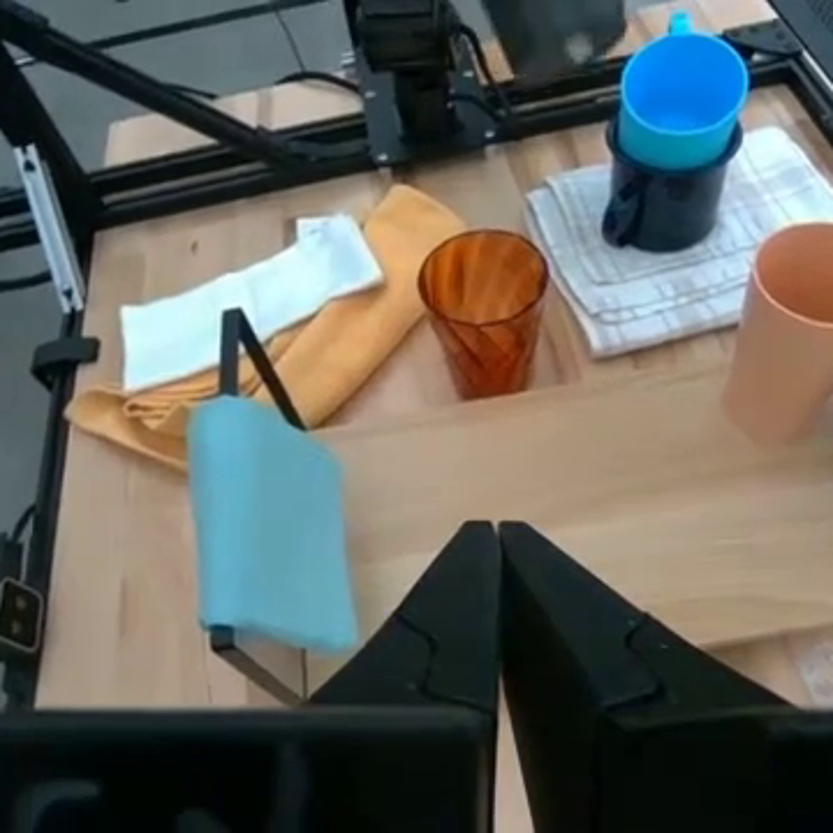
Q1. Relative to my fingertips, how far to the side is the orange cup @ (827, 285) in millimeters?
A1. Something like 220mm right.

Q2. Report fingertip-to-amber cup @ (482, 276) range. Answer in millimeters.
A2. roughly 443mm

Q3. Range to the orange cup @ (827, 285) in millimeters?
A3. Depth: 435mm.

